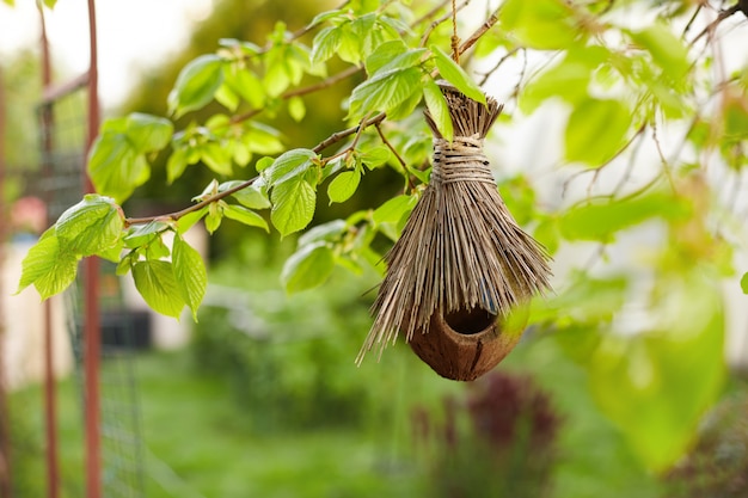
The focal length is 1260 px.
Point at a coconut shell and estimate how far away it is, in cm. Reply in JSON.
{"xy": [467, 342], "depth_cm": 117.8}
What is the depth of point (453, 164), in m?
1.127
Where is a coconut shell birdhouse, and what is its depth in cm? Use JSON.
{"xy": [460, 258], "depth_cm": 110.5}
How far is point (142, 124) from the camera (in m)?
1.376
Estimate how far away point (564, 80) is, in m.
0.742
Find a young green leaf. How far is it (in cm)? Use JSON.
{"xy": [619, 215], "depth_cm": 68.1}
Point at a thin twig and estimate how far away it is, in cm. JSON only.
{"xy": [314, 149], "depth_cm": 109.2}
